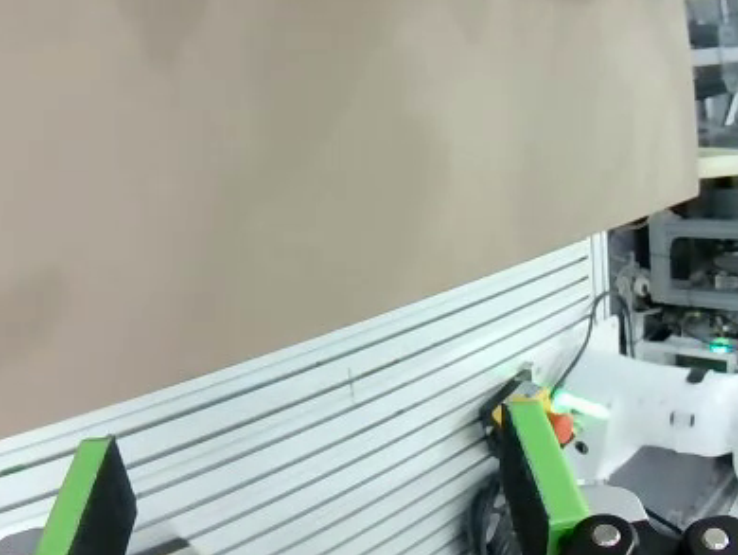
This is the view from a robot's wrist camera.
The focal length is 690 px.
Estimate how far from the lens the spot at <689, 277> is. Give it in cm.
Around 268.8 centimetres.
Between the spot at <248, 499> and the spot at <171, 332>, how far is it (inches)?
11.3 inches or so.
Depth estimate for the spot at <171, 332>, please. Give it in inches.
Its depth is about 16.3 inches.
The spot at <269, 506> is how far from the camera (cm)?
I'd estimate 65.1 centimetres.
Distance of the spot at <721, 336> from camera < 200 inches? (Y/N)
Y
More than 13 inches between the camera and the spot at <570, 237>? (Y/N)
Y
